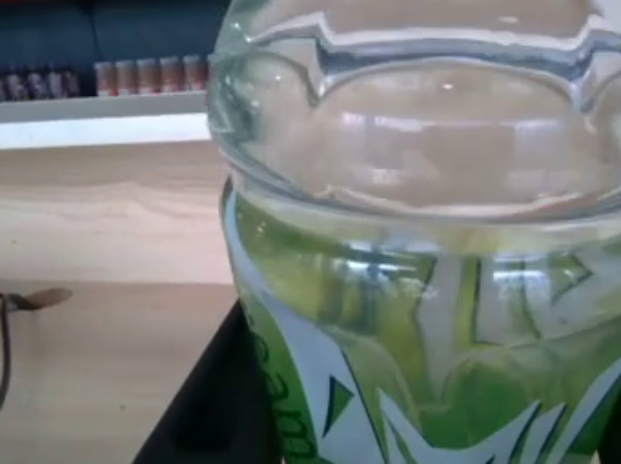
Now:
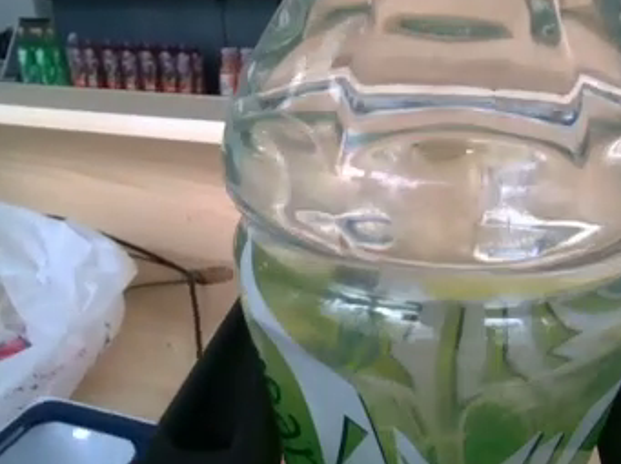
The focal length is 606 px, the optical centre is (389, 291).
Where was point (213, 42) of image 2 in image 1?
[86, 59]
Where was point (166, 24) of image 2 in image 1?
[32, 44]
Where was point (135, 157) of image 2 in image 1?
out of view
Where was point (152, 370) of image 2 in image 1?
out of view
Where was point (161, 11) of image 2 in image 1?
[24, 32]
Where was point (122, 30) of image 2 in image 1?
out of view
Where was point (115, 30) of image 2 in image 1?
out of view
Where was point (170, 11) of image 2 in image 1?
[34, 31]
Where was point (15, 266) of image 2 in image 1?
out of view
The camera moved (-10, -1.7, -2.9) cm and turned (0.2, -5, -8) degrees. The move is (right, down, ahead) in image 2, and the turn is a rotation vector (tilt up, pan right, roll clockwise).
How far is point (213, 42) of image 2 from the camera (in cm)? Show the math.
Match in image 1: (86, 59)
Lens distortion: small
Without the rotation = (86, 59) rotated by (-0.2, 5, 8) degrees = (183, 35)
Parallax in x = 183 − 213 = -30 px
Pixels from centre = 183 − 389 = -206 px
Depth = (focal length × move right − pixels from centre × move ahead) / parallax = (606 × (-10) − (-206) × (-2.9)) / (-30) = (-6060 − 597.4) / (-30) = -6657.4 / (-30) = 221.9 cm
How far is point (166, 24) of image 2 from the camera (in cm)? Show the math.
Match in image 1: (32, 44)
Lens distortion: small
Without the rotation = (32, 44) rotated by (-0.2, 5, 8) degrees = (135, 15)
Parallax in x = 135 − 166 = -31 px
Pixels from centre = 135 − 389 = -254 px
Depth = (focal length × move right − pixels from centre × move ahead) / parallax = (606 × (-10) − (-254) × (-2.9)) / (-31) = (-6060 − 736.6) / (-31) = -6796.6 / (-31) = 219.2 cm
